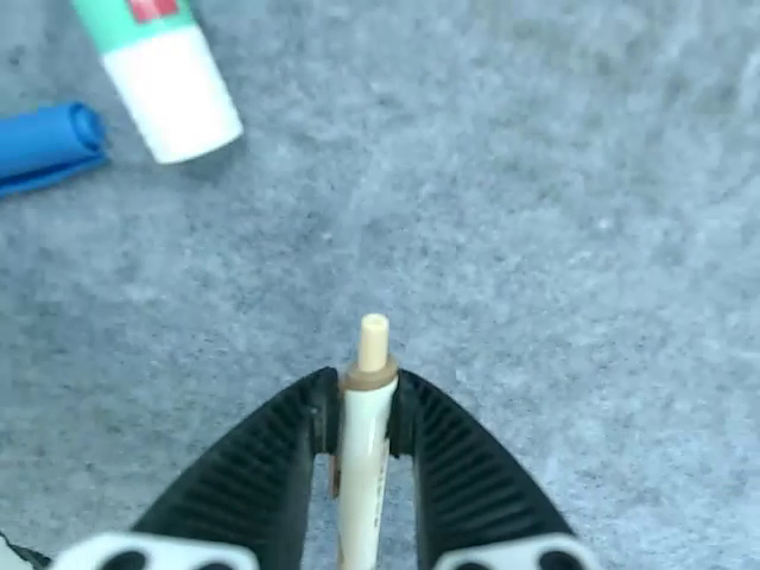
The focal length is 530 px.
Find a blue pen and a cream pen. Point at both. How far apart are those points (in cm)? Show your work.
Blue pen: at (43, 141), depth ≈ 12.1 cm
Cream pen: at (371, 356), depth ≈ 11.9 cm
Difference across the image ≈ 8.9 cm
Depth difference = 12.1 - 11.9 = 0.2 cm
Straight-line distance = √(difference across the image² + depth difference²) = √(8.9² + 0.2²) = 8.9 cm
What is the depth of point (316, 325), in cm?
15.6
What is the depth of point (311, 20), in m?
0.116
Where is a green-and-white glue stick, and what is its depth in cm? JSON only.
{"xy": [162, 65], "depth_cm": 10.6}
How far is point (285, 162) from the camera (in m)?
0.132
